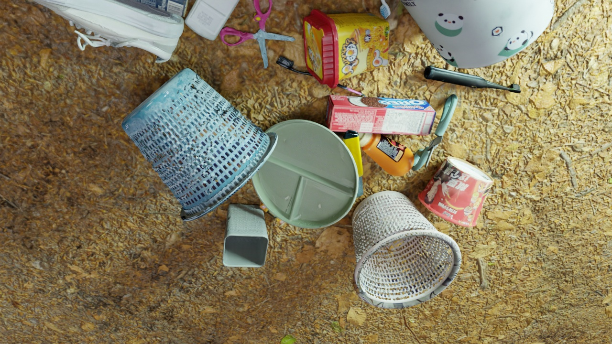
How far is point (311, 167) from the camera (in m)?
0.86
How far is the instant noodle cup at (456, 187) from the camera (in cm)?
95.1
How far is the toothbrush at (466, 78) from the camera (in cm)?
86.3
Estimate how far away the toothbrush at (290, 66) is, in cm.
82.3
